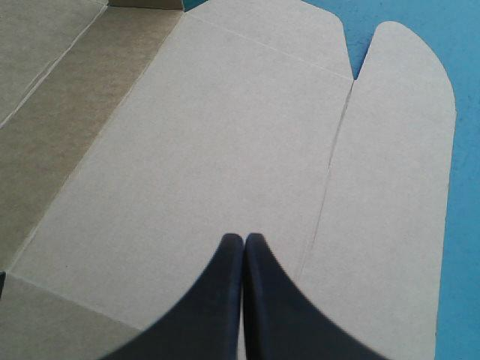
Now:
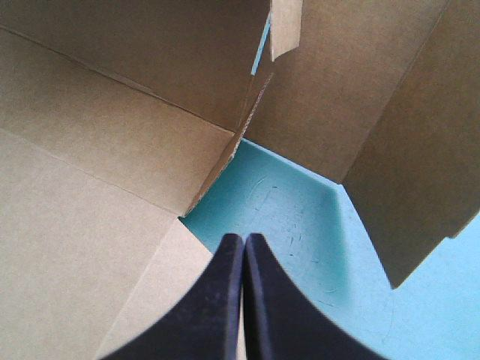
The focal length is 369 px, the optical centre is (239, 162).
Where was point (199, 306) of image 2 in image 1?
on the gripper
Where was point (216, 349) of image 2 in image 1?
on the gripper
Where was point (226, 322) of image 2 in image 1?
on the gripper
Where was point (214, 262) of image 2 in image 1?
on the gripper
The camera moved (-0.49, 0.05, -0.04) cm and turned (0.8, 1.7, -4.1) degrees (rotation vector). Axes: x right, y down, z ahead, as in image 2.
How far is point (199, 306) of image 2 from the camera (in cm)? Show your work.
Match in image 1: it moves with the camera, so can't triangulate
Estimated depth: about 7.7 cm
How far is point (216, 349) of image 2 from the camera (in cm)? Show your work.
Match in image 1: it moves with the camera, so can't triangulate
Estimated depth: about 6.1 cm
